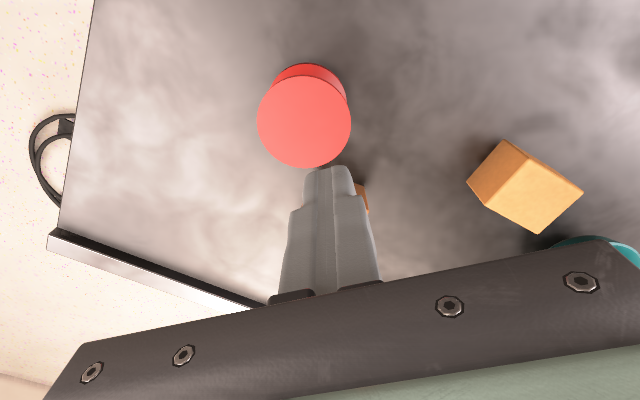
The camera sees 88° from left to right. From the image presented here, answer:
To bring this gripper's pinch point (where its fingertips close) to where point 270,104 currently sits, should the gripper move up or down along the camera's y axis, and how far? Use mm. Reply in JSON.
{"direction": "up", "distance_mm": 59}

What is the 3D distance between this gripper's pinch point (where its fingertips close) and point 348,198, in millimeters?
34

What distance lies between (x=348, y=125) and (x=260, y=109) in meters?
0.06

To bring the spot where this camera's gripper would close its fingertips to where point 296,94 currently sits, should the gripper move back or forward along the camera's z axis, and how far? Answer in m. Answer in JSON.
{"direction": "forward", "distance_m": 0.069}

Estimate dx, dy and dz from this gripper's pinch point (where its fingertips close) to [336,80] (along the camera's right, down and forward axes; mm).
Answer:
(8, -88, 109)

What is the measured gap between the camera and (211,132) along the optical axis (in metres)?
0.29

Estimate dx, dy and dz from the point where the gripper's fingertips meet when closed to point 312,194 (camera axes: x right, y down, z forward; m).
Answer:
(-0.008, 0.004, -0.023)

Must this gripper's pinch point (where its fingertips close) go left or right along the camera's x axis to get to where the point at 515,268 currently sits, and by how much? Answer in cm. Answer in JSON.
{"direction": "right", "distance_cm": 3.0}

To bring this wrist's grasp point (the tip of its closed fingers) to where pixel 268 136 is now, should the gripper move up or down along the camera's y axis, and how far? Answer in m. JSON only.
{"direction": "up", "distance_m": 0.039}

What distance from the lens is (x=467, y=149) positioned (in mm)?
300

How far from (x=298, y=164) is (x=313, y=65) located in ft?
0.26

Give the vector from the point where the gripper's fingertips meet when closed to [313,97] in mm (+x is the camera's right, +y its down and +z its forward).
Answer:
(-9, -63, 70)

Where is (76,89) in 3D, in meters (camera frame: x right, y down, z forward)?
(-0.765, -0.347, 1.042)

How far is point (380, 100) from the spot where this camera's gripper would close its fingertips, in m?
0.15

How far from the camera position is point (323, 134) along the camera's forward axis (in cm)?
23.6

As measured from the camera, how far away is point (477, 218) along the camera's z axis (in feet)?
1.11

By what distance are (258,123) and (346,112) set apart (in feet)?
0.20

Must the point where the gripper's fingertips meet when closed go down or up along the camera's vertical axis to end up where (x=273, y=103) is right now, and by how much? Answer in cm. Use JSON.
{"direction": "up", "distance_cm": 5.9}

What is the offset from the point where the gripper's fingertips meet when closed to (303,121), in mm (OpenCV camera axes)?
(-16, -49, 78)

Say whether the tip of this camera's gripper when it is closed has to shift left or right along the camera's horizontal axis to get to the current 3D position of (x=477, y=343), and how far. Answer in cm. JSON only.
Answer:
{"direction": "right", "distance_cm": 1.9}
